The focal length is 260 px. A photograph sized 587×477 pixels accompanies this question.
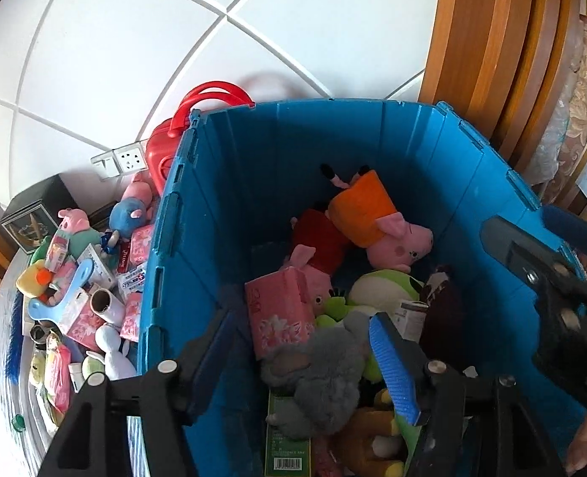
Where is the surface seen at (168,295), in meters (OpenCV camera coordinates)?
(-0.085, 0.038, 0.158)

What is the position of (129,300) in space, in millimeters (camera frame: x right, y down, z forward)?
(-299, 108, 393)

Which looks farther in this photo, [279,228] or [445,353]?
[279,228]

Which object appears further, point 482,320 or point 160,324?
point 482,320

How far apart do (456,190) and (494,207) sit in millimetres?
81

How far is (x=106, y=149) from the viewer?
0.519 m

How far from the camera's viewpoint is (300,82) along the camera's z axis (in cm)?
51.2

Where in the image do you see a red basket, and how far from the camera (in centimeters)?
[166,153], 42.6 centimeters

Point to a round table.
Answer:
(1, 369)

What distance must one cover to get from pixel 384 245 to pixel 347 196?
10.3cm

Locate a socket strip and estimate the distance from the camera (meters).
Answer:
(125, 160), 0.555 meters

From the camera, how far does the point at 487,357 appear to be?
0.279 metres

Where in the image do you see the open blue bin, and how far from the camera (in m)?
[174,234], 0.190 m

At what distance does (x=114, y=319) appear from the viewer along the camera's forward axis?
1.151 ft

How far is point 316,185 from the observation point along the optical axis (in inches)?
18.07

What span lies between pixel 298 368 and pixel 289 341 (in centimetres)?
4.4

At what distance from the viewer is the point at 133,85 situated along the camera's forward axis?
42.3cm

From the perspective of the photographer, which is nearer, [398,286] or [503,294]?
[503,294]

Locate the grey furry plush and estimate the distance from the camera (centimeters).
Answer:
(317,386), 25.6 centimeters

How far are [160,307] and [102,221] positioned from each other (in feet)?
2.001

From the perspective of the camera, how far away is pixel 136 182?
1.941ft

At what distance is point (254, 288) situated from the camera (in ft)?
1.239

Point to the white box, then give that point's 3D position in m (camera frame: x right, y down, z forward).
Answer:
(412,318), at (0.150, 0.100, 0.291)
